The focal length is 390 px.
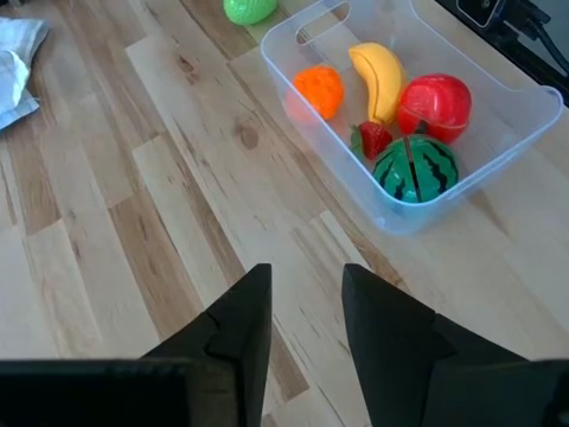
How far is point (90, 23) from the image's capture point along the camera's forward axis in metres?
0.480

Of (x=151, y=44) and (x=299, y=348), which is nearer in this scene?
(x=299, y=348)

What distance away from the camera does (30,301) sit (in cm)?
33.5

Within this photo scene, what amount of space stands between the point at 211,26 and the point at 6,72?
237mm

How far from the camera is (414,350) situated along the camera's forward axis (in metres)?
0.063

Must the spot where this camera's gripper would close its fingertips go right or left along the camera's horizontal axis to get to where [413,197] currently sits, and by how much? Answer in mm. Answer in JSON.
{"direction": "right", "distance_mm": 84}

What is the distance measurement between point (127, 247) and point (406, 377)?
1.053ft

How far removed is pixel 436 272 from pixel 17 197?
405 millimetres

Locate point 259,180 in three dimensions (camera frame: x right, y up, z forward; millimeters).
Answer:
(-23, 30, 351)

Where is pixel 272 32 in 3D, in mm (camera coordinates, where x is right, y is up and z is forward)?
(-10, 148, 314)

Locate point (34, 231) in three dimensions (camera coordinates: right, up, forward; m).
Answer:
(-0.241, -0.018, 0.364)

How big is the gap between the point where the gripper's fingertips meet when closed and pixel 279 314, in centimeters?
20.0

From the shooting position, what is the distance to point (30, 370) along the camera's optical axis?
0.113 feet

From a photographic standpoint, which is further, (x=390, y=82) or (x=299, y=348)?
(x=390, y=82)

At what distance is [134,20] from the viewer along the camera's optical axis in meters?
0.471

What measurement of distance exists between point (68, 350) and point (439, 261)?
310 mm

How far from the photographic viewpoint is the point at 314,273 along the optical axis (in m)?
0.309

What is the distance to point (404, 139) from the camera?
28.8 centimetres

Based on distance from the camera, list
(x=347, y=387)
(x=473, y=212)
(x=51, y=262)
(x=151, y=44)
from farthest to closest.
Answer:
(x=151, y=44) → (x=51, y=262) → (x=473, y=212) → (x=347, y=387)

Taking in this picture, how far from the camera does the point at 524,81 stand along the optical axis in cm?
35.3

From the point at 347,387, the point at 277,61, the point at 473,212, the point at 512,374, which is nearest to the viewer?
the point at 512,374

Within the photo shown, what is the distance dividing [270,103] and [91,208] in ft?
0.663

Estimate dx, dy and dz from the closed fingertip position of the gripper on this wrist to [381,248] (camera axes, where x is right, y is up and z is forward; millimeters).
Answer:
(69, -8, 201)

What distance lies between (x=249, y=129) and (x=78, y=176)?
0.180 m

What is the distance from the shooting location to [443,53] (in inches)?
14.68

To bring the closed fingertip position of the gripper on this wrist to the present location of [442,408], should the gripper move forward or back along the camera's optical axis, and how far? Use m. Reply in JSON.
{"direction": "back", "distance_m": 0.054}

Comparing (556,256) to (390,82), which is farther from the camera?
(390,82)
